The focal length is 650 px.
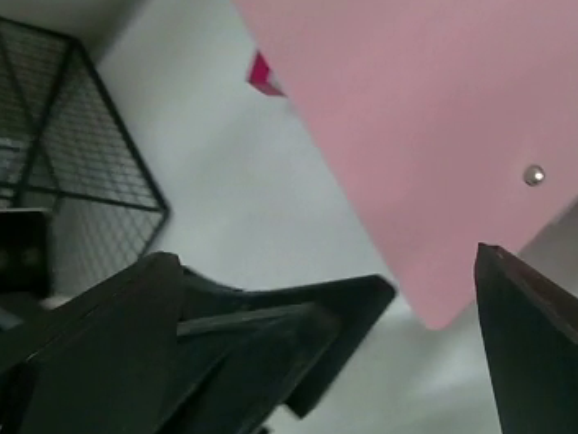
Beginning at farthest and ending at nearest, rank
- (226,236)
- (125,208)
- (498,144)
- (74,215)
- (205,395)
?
(74,215) > (125,208) > (226,236) > (498,144) > (205,395)

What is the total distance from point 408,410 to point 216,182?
22.5 cm

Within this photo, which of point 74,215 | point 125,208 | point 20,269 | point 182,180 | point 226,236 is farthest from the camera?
point 74,215

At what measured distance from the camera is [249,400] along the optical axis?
0.21 m

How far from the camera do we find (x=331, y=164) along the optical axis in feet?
1.04

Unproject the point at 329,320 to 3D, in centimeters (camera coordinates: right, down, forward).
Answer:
(1.3, 3.3, 20.9)

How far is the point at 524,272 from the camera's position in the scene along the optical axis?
0.12 m

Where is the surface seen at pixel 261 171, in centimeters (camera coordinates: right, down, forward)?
(-1.8, -3.1, 44.1)

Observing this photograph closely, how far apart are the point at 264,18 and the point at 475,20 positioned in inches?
6.20

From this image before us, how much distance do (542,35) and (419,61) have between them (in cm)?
6.1

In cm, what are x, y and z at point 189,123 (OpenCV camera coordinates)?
(-7.8, -7.4, 51.7)

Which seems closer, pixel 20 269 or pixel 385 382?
pixel 20 269

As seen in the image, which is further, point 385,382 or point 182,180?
point 182,180

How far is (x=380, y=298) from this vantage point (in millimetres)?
277

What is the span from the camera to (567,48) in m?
0.23

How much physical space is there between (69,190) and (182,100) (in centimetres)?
21.7

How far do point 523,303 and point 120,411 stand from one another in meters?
0.07

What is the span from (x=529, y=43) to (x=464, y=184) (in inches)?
2.43

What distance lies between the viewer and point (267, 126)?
43.9cm

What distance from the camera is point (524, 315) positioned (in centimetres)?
10.7

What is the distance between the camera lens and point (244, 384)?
0.689 feet

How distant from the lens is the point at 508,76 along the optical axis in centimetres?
24.9
